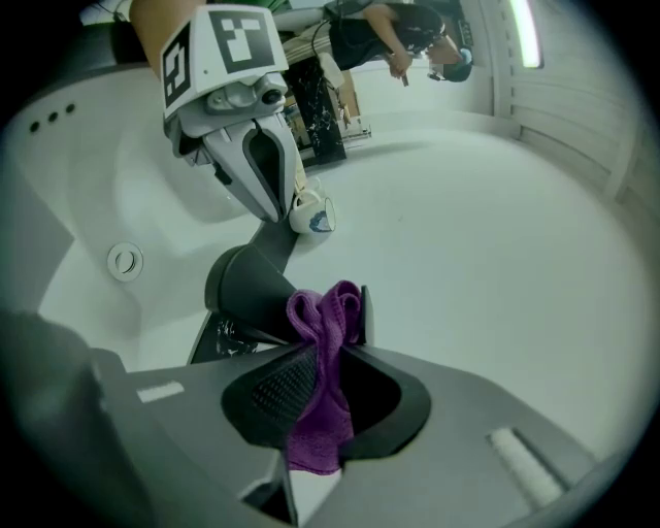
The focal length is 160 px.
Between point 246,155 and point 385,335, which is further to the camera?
point 385,335

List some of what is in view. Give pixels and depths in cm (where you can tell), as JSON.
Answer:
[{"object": "person", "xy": [397, 31]}, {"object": "purple cloth", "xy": [324, 308], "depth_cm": 11.1}]

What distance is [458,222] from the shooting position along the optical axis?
27.9 cm

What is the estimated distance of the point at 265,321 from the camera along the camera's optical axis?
0.09 metres

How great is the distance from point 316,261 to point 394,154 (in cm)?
73.6

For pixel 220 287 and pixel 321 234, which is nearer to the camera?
pixel 220 287

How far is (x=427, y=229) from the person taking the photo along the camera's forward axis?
290 mm

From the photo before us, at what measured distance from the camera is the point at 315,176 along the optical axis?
669mm

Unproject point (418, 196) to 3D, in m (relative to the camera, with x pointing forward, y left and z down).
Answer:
(0.376, -0.238, -0.181)

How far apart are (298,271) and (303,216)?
12.0cm

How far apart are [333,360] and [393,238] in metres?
0.26

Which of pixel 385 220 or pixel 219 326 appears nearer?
pixel 219 326

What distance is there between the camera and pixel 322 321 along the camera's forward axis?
0.356 ft

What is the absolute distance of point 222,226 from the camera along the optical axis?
0.838ft

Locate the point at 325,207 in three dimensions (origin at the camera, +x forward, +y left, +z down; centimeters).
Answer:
(31.0, 1.2, -11.3)

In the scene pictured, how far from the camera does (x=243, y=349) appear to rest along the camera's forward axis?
0.621 ft

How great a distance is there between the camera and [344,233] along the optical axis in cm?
34.9

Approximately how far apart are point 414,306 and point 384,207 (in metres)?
0.27
